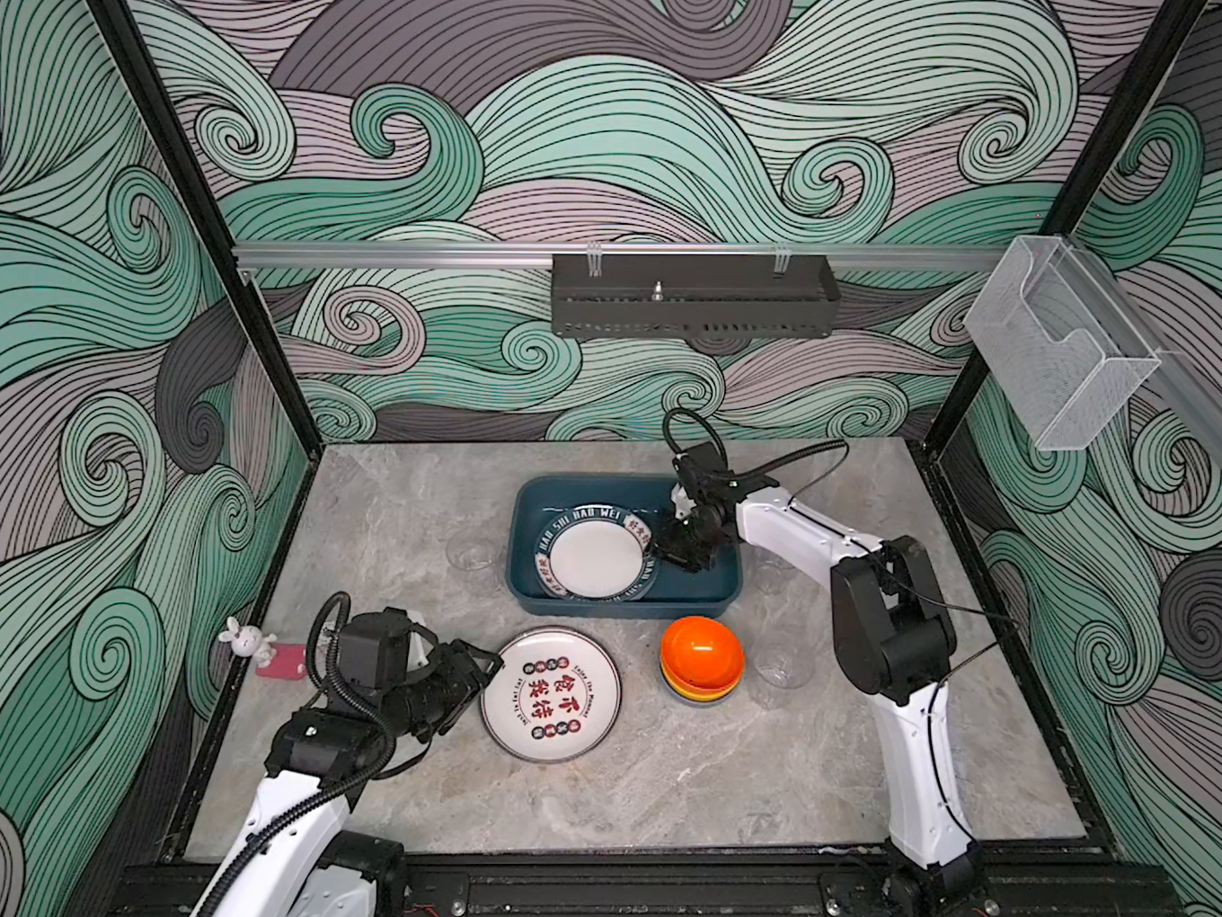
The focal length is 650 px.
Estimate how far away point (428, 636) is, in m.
0.64
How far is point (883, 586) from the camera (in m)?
0.64
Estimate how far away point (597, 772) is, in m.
0.86
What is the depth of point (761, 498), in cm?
75.3
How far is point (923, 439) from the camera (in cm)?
129.4
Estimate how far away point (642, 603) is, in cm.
98.9
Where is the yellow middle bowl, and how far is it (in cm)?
(683, 691), 86.7 cm
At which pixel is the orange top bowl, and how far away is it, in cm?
(700, 654), 91.7 cm
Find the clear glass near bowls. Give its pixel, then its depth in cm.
(782, 669), 93.9 cm
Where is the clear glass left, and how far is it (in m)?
(468, 548), 1.048 m
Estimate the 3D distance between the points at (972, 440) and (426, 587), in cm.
99.3
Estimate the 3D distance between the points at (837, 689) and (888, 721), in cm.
32.7
